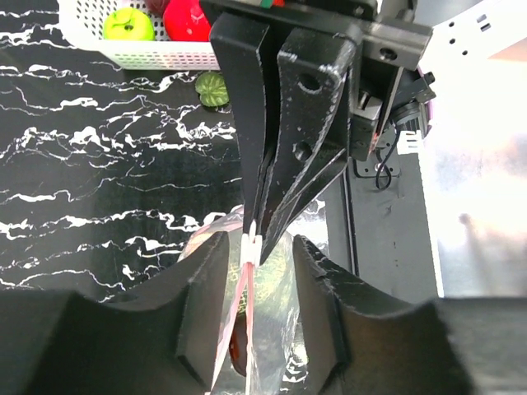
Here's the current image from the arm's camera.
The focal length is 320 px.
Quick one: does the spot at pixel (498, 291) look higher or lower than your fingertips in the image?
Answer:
Lower
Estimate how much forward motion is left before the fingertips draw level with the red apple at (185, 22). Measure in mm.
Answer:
384 mm
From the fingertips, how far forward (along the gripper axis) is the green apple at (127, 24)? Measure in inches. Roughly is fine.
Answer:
15 in
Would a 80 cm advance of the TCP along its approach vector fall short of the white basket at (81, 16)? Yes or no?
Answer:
No
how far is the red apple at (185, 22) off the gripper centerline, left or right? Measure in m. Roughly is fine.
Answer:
Left: 0.11 m
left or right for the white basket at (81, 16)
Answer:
Left
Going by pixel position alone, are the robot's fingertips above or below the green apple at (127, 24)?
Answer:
Below
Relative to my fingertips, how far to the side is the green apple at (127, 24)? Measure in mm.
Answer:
Left: 185 mm
